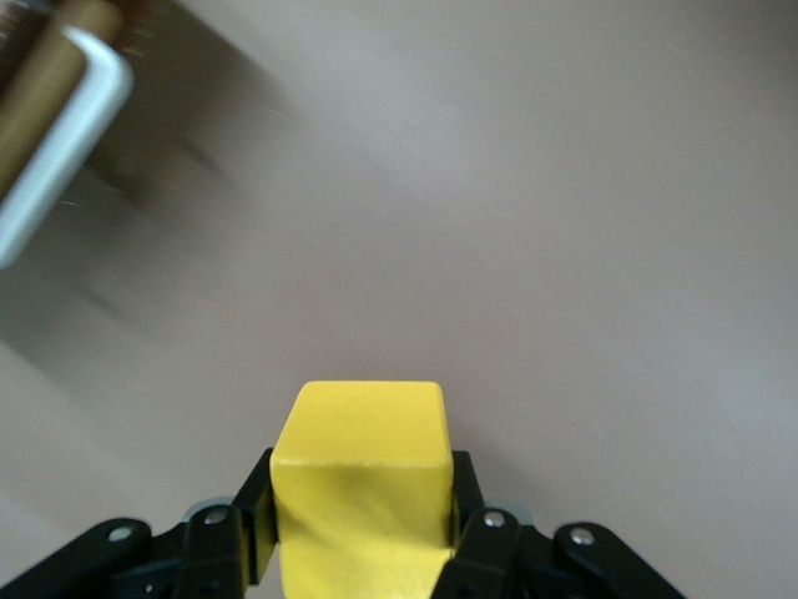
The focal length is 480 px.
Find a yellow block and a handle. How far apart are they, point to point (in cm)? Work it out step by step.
Yellow block: pixel (362, 458), depth ≈ 13.6 cm
Handle: pixel (101, 94), depth ≈ 29.3 cm
Offset in the image plane ≈ 24.4 cm
Depth offset = 29.3 - 13.6 = 15.7 cm
Total distance = √(offset in the image plane² + depth offset²) = √(24.4² + 15.7²) = 29.0 cm
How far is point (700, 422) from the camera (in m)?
0.43
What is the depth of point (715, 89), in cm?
40.5
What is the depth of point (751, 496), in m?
0.44
